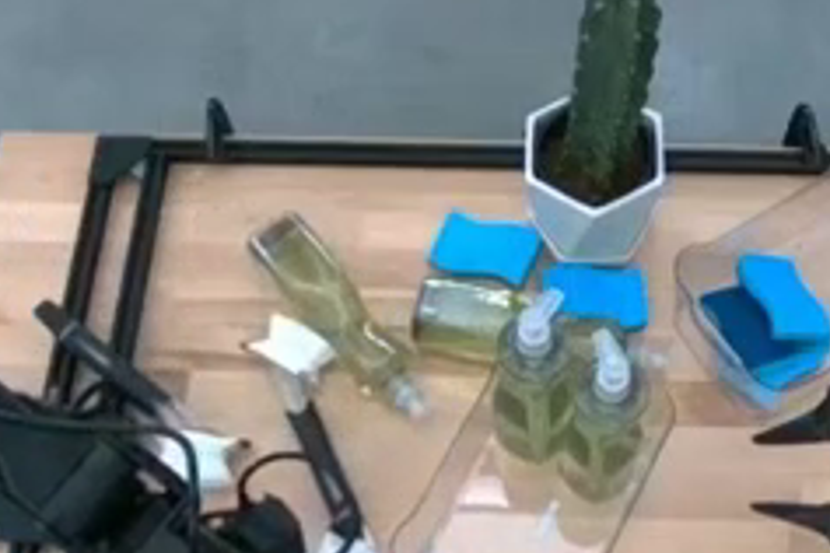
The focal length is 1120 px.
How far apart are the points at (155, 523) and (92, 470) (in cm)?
5.3
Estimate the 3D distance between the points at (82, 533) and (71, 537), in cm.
0.7
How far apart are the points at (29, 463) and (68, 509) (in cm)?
3.8
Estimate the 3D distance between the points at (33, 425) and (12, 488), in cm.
4.1
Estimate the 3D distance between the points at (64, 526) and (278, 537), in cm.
17.1
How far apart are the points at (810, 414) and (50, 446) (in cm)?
54.6
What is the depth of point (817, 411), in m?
0.865
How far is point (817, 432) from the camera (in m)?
0.878
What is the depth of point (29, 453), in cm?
70.4
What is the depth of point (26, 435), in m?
0.706
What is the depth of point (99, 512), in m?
0.712
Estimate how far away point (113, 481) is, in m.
0.715
